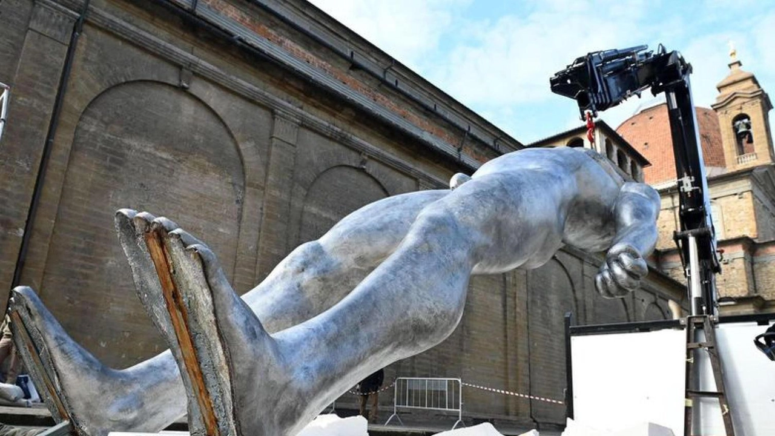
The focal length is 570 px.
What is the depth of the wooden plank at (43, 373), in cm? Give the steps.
Edges: (13, 312), (67, 420)
Actual span ≈ 27.1 cm
Apparent span = √((67 - 13)² + (420 - 312)²) = 121 px
Distance = focal length × actual span / apparent span = 570 × 27.1 / 121 = 127.7 cm
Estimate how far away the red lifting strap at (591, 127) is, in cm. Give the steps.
Edges: (589, 111), (592, 147)
Actual span ≈ 20.4 cm
Apparent span = √((592 - 589)² + (147 - 111)²) = 36 px
Distance = focal length × actual span / apparent span = 570 × 20.4 / 36 = 323.0 cm
